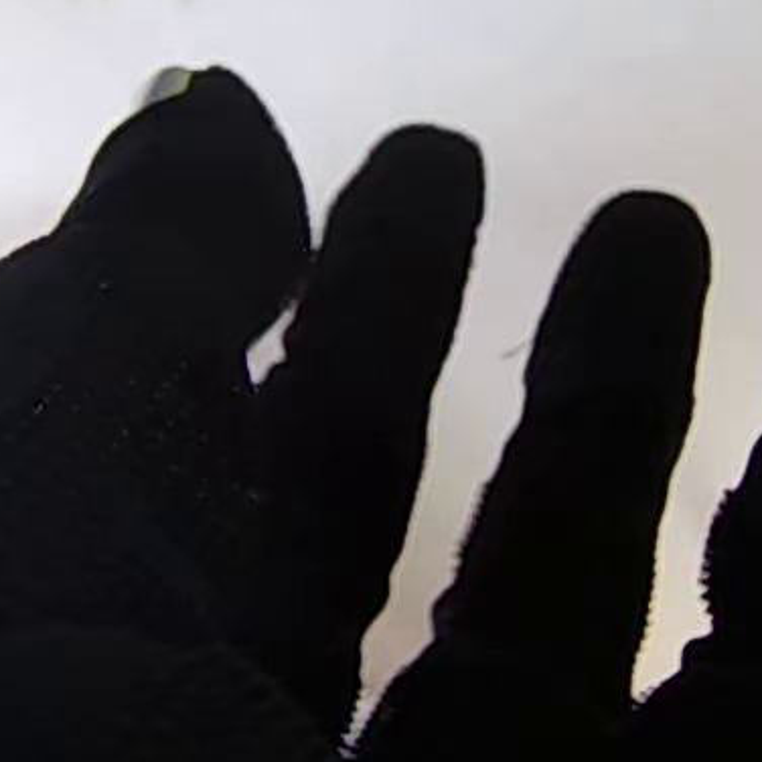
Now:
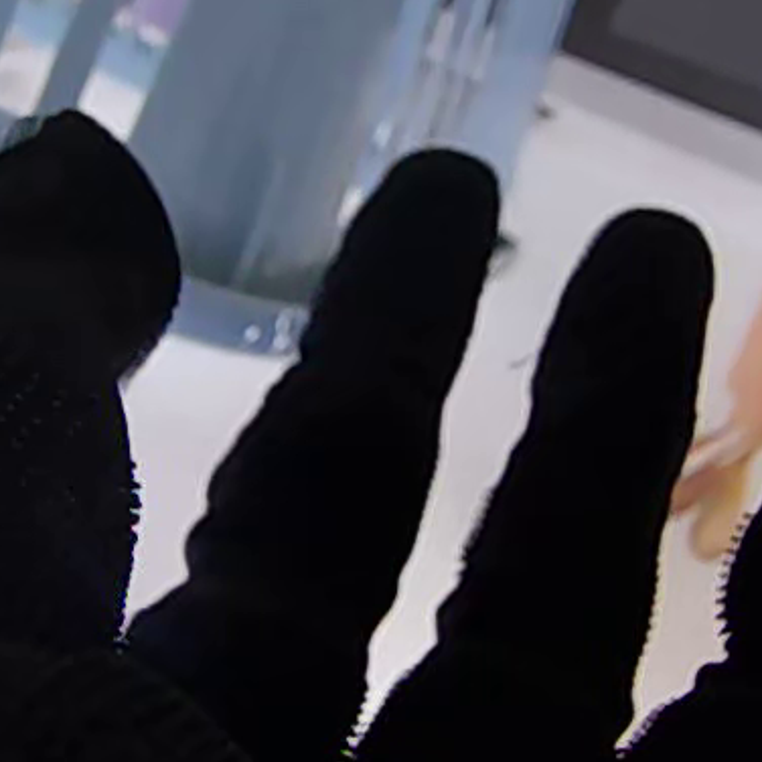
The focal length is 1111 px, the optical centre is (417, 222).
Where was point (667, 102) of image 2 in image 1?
out of view
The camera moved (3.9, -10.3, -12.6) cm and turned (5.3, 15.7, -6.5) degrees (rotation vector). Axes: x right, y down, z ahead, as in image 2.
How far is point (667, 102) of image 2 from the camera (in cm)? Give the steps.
In image 1: out of view, so can't triangulate
Estimated depth ≈ 61.2 cm
